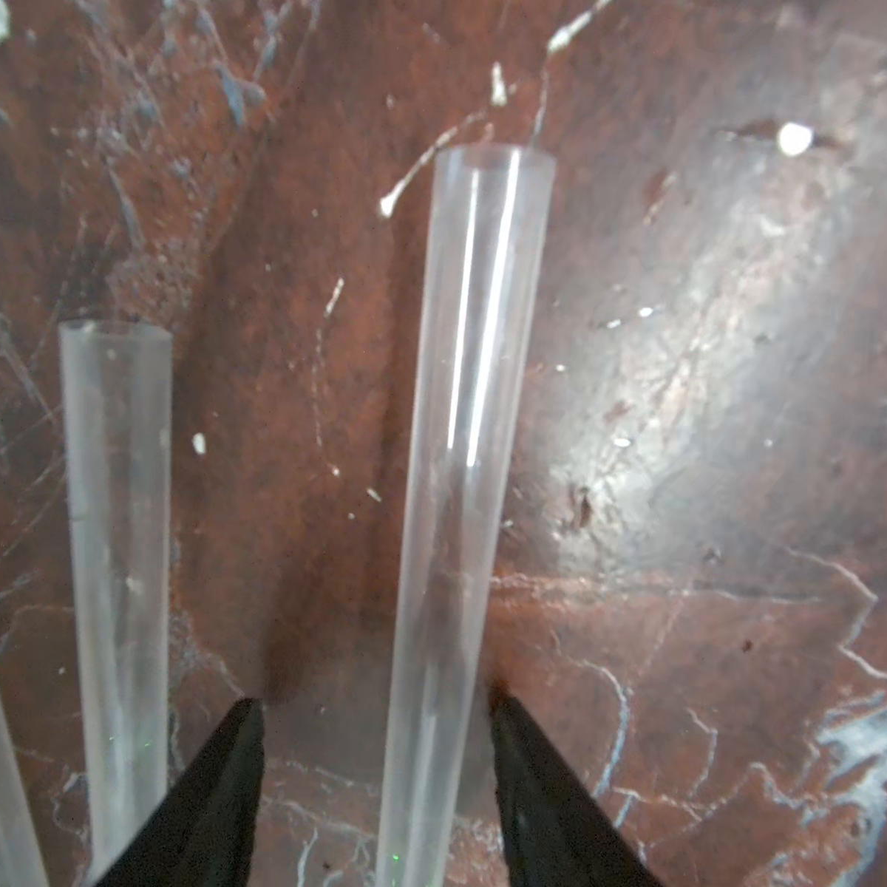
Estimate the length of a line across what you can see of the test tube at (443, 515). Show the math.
Real span ≈ 1.6 cm
Opposite edges: (405, 511), (500, 522)
Span in pixels = √((500 - 405)² + (522 - 511)²) = 96 px
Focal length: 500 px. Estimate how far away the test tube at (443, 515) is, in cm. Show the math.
Depth = focal length × real span / span in pixels = 500 × 1.6 / 96 = 8.3 cm
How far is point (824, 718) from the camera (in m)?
0.09
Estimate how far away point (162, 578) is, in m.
0.09
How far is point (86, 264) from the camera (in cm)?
8.0
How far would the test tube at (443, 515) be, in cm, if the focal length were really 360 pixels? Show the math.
Depth = focal length × real span / span in pixels = 360 × 1.6 / 96 = 6.0 cm
